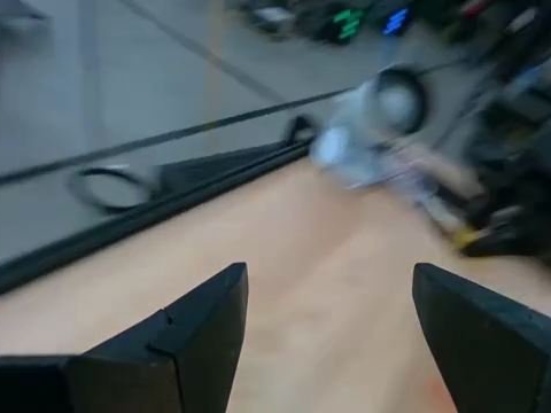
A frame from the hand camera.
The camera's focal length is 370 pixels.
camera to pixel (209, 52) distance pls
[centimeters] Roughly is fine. 339 centimeters
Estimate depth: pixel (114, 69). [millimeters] 2605 millimeters
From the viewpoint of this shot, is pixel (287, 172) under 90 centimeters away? Yes
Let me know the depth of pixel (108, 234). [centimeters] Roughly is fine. 39 centimeters
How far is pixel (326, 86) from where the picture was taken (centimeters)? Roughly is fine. 361 centimeters
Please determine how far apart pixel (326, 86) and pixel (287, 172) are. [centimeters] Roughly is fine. 325 centimeters
